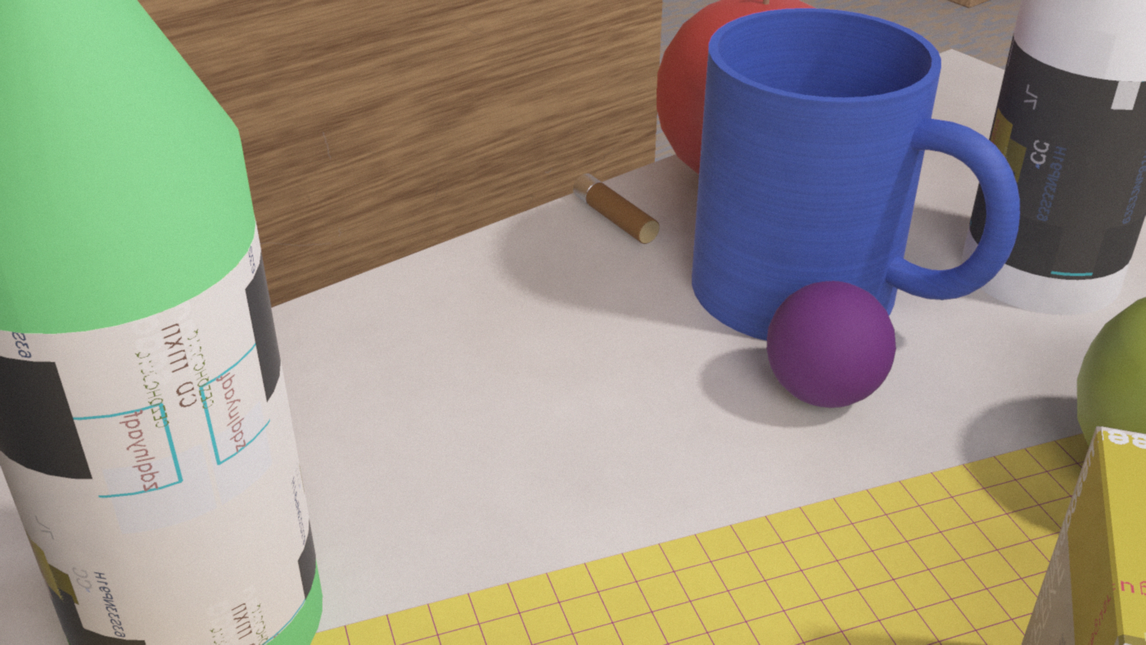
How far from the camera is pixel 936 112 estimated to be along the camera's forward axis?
0.552 metres

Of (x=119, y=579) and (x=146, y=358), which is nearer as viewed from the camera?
(x=146, y=358)

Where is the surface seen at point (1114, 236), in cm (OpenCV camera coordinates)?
(18.4, -2.9, 40.5)

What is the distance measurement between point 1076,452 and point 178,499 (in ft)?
0.861

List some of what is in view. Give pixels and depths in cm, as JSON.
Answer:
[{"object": "mug", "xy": [827, 165], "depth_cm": 36.7}]

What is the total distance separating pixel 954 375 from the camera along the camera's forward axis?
0.395m

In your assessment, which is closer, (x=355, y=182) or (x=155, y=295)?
(x=155, y=295)

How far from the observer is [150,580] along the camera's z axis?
0.259 meters

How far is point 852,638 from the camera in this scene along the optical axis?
12.09 inches

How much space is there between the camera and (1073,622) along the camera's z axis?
9.87 inches

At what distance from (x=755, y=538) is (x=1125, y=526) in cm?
11.7

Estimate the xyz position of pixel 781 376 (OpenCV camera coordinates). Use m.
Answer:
(0.065, 0.017, 0.370)

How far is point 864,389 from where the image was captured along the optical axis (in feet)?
1.192

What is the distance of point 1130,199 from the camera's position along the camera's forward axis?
398 mm

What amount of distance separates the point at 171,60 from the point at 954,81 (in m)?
0.446

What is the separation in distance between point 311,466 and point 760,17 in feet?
0.692

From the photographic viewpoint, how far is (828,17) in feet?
1.351

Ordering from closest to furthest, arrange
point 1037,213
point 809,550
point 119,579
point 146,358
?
point 146,358
point 119,579
point 809,550
point 1037,213
